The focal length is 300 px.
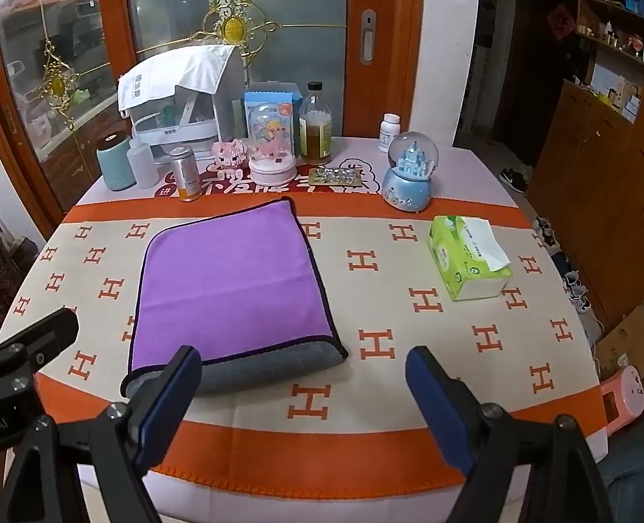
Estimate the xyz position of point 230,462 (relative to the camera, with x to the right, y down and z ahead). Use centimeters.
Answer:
(-10.0, 22.9, 26.9)

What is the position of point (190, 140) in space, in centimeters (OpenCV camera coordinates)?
(-32.6, -30.7, 64.6)

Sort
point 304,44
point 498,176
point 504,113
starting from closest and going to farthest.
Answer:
1. point 304,44
2. point 498,176
3. point 504,113

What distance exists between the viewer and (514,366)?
35.2cm

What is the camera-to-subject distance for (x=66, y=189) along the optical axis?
3.131 feet

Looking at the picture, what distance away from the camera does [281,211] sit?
54.4cm

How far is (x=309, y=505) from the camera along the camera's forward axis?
9.50 inches

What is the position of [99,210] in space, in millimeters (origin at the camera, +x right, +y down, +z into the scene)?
(-546, -131, 574)

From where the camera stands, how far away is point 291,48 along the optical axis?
648mm

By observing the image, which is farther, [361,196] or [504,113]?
[504,113]

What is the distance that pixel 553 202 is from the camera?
1701 millimetres

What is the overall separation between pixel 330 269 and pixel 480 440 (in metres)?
0.403

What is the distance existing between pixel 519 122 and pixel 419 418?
11.185ft

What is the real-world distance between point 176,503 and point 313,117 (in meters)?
0.725

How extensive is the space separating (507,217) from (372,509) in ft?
2.079

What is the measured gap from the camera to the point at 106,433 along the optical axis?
60 mm

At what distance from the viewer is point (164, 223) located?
53.8cm

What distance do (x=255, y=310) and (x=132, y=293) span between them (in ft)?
0.733

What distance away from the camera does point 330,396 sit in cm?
33.3

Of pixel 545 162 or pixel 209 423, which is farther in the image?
pixel 545 162

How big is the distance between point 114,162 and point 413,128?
2.722ft

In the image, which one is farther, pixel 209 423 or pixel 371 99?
pixel 371 99

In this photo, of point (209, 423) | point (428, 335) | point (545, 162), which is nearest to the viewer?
point (209, 423)
